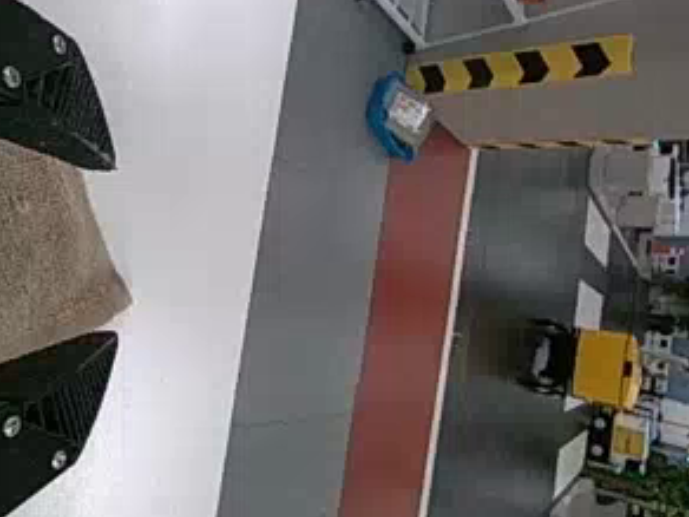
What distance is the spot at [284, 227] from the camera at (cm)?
157
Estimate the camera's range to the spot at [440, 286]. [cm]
264
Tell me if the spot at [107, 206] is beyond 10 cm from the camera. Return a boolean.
True
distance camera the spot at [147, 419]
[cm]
26
